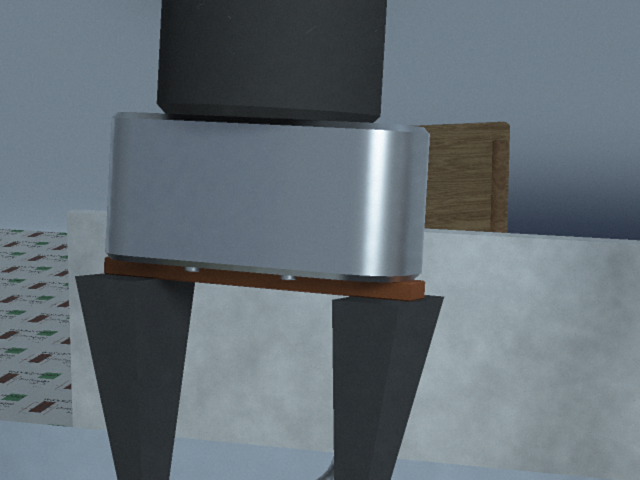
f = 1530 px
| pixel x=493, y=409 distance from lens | 1.61 m. |
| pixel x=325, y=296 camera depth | 1.63 m. |
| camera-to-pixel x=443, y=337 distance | 1.61 m. |
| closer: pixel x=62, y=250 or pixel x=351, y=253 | Pixel x=351, y=253. |
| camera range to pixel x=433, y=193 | 2.66 m. |
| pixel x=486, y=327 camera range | 1.59 m. |
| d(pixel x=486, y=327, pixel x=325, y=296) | 0.17 m. |
